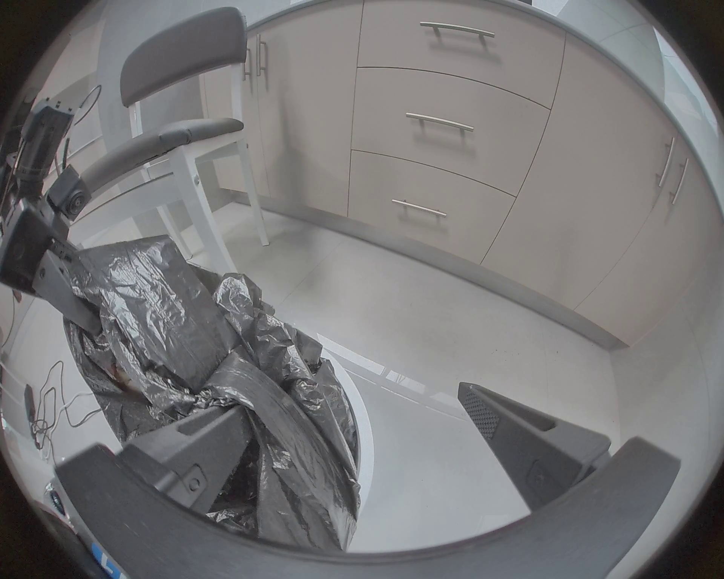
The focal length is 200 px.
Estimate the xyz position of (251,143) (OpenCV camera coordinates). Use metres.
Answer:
(-0.430, -0.568, 0.584)

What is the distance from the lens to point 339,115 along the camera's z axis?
41.8 centimetres

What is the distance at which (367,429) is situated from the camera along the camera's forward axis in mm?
138

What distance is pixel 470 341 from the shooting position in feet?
1.595

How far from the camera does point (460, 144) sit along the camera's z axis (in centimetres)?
35.5

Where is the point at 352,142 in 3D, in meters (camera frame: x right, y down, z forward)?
(-0.026, -0.405, 0.461)

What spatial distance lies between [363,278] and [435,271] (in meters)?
0.265

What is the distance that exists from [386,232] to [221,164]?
2.839 ft

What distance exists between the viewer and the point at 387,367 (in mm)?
427

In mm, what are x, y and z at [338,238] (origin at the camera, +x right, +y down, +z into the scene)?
(-93, -203, 755)

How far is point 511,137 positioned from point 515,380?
589 millimetres

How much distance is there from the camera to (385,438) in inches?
12.82

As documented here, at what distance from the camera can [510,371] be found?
42.5 cm

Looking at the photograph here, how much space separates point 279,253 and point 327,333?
1.211 ft

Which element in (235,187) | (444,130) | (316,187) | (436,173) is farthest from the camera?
(235,187)

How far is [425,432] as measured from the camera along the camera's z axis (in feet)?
1.096

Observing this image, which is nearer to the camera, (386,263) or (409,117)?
(409,117)

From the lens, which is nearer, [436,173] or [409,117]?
[409,117]

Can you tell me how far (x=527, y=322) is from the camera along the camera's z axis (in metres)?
0.541

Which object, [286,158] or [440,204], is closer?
[440,204]

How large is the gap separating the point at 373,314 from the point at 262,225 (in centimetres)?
49.7

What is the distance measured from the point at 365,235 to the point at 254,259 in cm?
42.2

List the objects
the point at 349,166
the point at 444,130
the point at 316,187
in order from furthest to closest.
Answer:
the point at 316,187 → the point at 349,166 → the point at 444,130
